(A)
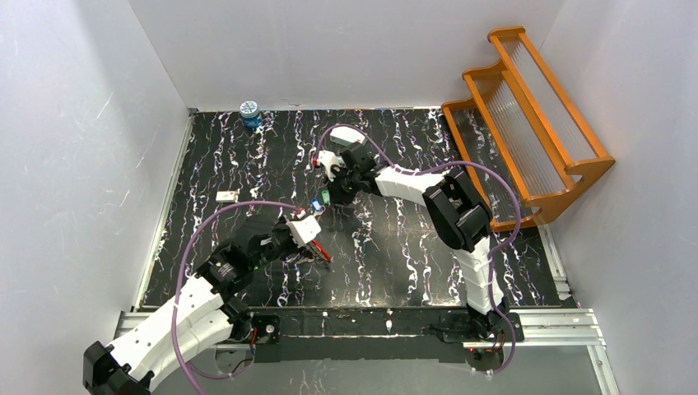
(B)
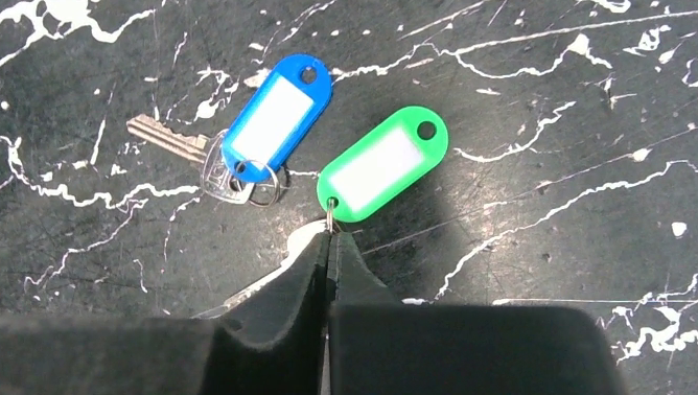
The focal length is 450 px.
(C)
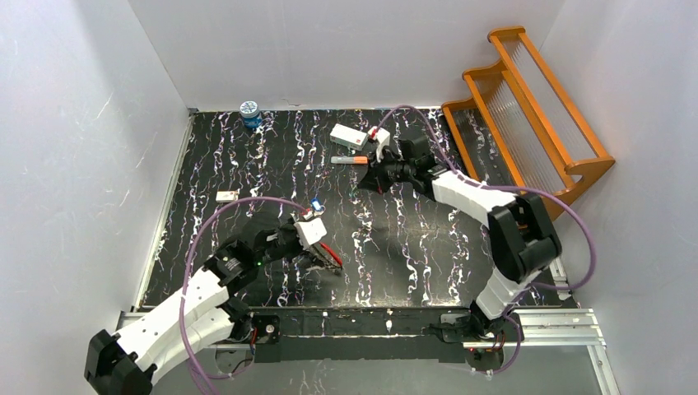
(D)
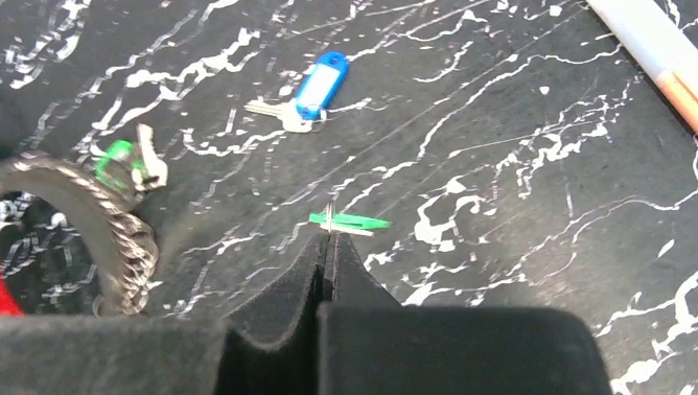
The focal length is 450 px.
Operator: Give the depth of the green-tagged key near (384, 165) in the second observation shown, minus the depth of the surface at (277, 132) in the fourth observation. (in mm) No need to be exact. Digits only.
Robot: -152
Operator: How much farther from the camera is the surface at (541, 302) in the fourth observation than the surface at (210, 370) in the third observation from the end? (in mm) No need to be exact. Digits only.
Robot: 196
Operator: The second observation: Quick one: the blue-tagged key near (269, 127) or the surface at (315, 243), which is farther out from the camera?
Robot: blue-tagged key near (269, 127)
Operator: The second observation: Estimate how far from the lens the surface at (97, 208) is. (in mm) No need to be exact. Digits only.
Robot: 171
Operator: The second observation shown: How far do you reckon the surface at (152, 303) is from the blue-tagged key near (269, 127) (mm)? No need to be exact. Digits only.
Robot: 82
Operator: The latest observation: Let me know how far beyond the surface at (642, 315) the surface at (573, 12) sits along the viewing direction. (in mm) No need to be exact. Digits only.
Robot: 34
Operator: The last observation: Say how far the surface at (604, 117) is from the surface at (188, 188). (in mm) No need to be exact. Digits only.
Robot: 263
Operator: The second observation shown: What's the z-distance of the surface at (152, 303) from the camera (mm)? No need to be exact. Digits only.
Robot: 172
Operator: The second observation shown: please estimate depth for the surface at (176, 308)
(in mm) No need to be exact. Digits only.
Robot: 171
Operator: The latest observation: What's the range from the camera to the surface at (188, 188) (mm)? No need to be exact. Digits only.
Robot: 317
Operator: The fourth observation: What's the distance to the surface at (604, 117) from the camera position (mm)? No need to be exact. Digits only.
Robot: 239
